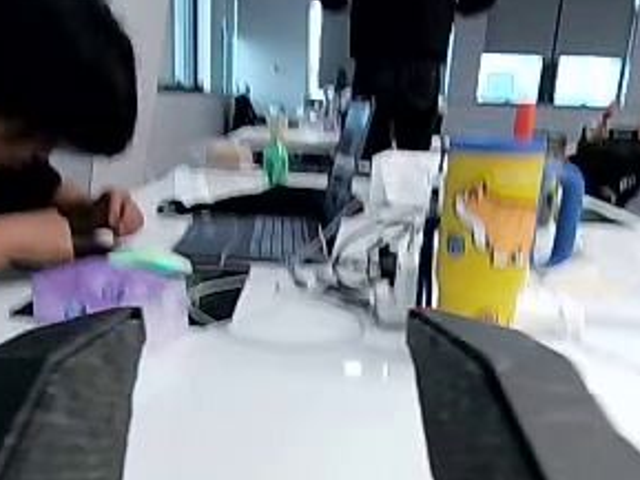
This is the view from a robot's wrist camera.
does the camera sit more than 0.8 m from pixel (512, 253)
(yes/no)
no
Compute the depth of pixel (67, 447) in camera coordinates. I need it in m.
That's 0.068 m.
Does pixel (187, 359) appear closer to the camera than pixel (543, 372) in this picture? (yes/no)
no
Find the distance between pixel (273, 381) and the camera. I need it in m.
Roughly 0.568 m.
